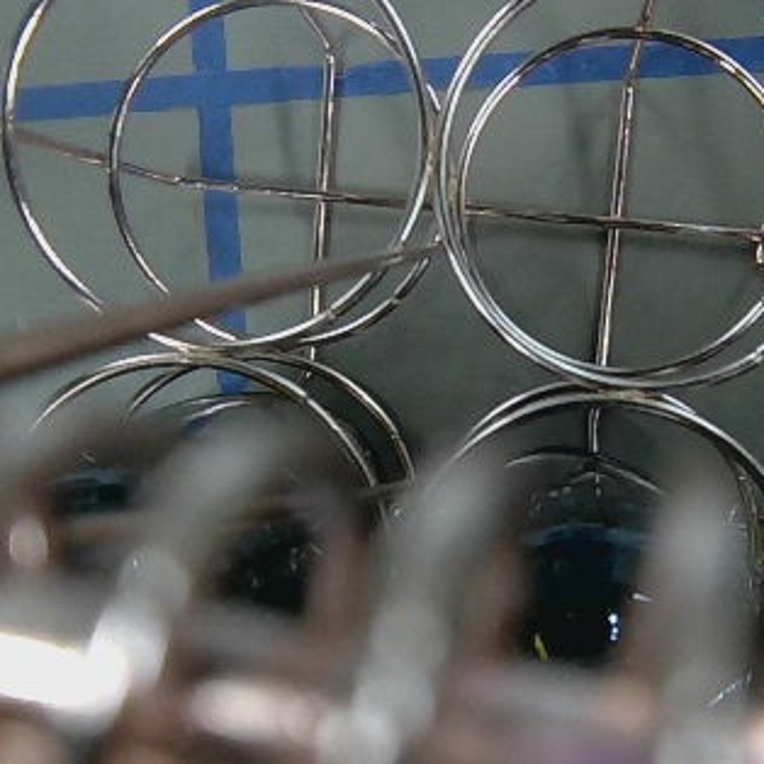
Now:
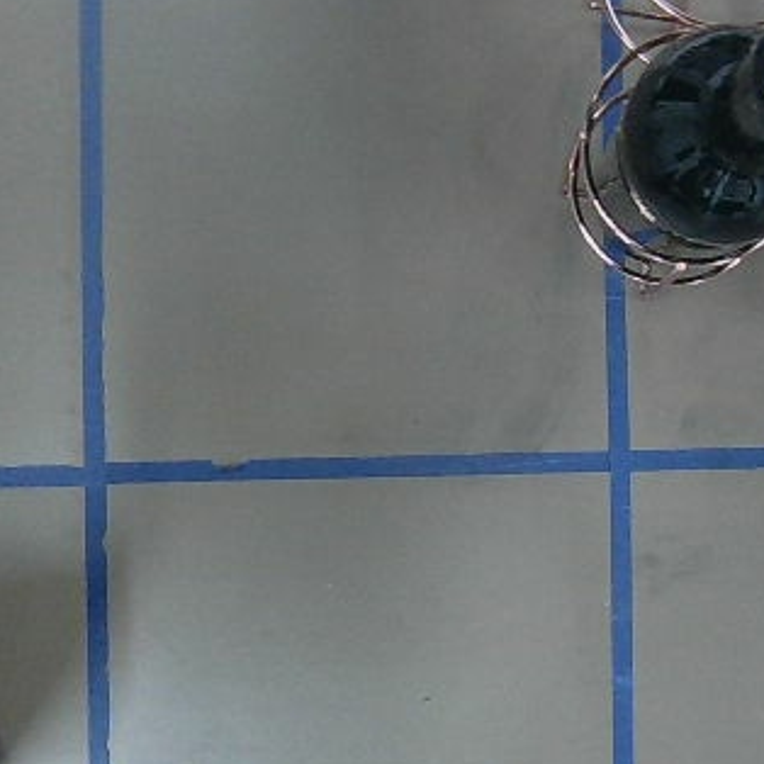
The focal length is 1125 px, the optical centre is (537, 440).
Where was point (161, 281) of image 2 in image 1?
out of view
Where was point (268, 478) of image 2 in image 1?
out of view
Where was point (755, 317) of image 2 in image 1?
hidden
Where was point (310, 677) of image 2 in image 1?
out of view
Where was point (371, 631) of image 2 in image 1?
out of view
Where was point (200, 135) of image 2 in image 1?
out of view
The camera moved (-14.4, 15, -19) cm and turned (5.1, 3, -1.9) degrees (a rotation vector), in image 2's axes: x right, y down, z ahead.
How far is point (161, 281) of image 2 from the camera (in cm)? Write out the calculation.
Match in image 1: out of view, so can't triangulate
Depth ≈ 52.0 cm
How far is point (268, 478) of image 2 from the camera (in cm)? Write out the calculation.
Match in image 1: out of view, so can't triangulate
Depth ≈ 52.2 cm
